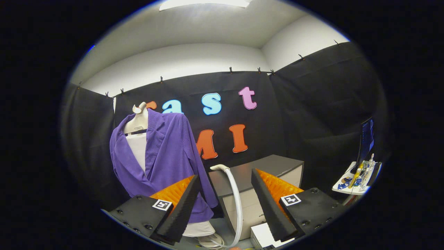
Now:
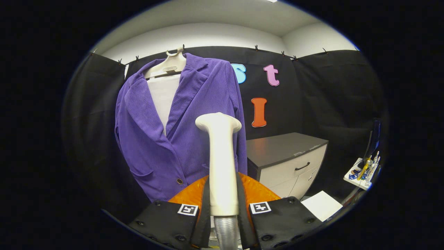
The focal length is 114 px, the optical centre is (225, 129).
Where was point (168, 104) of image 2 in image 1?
[143, 157]
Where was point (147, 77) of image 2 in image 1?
[126, 133]
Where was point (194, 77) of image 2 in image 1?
[155, 137]
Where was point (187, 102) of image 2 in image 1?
[154, 157]
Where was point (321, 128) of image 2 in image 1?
[305, 142]
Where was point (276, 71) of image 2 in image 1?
[252, 93]
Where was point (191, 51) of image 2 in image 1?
[168, 84]
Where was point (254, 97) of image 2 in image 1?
[231, 125]
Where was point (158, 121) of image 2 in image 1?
[139, 168]
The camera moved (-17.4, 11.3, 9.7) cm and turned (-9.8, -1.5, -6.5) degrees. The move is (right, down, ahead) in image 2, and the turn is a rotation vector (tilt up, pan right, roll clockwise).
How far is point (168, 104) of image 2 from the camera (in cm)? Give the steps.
In image 1: (143, 157)
Lens distortion: too large to triangulate
Estimated depth ≈ 29.8 cm
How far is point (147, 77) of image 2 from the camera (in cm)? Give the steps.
In image 1: (126, 133)
Lens distortion: too large to triangulate
Estimated depth ≈ 29.3 cm
